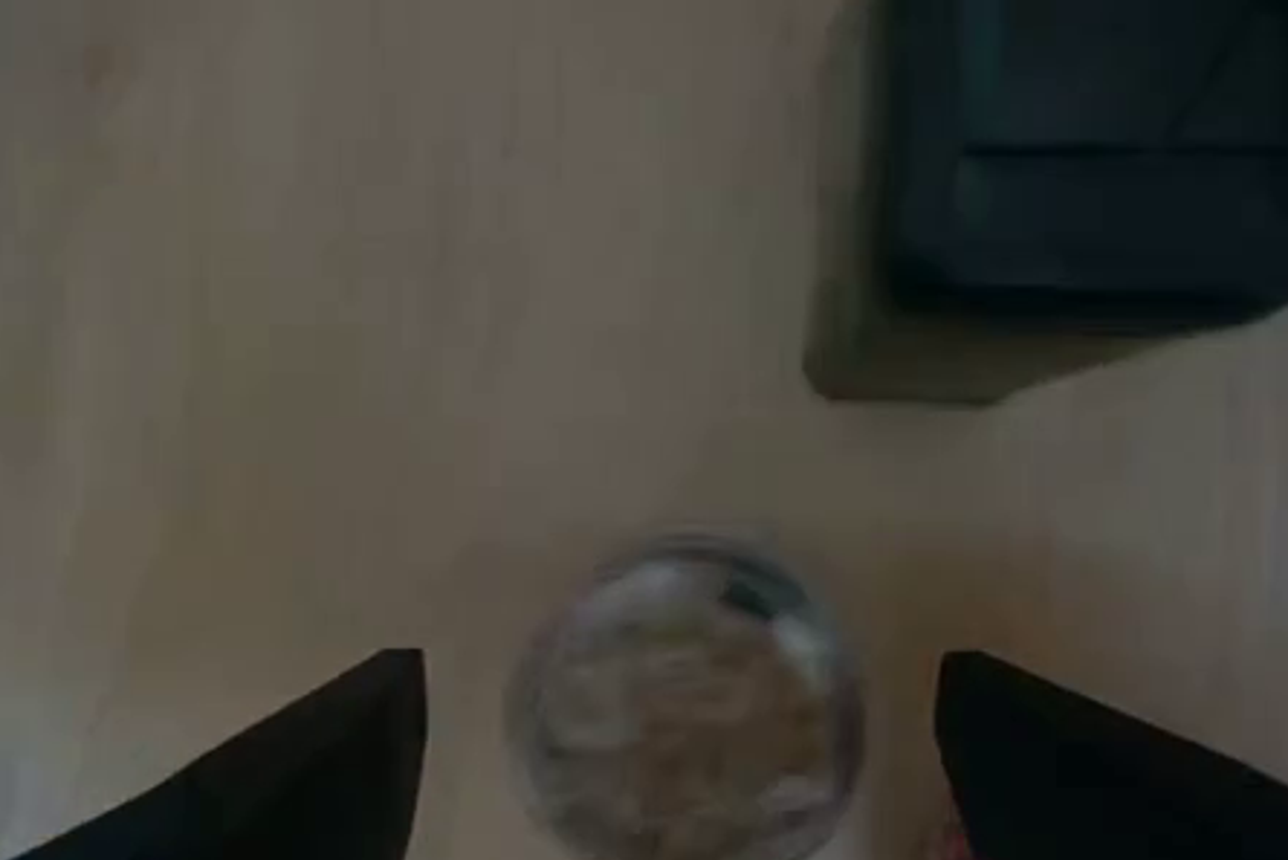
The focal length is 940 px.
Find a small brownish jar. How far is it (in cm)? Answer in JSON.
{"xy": [687, 719], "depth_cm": 15.0}
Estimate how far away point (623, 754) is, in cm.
15.2
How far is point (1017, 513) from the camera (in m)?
0.14
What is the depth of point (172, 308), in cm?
16.2
